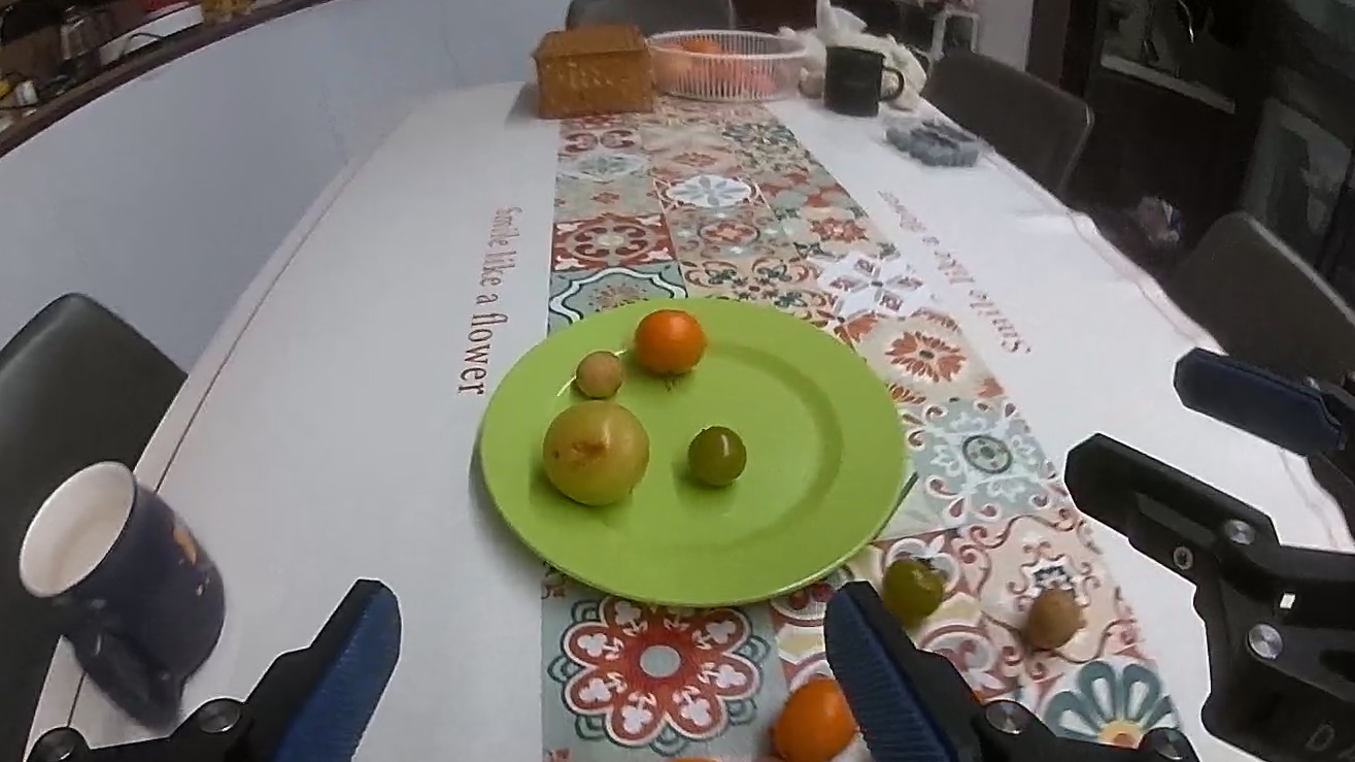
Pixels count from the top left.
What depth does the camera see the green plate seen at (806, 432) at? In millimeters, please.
333 millimeters
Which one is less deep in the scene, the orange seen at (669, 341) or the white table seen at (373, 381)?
The orange
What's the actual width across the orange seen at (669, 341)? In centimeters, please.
4.2 centimeters
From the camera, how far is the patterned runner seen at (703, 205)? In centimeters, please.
56.4 centimeters
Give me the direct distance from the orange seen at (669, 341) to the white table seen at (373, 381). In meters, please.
0.200 meters
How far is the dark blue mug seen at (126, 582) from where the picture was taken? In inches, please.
8.0 inches
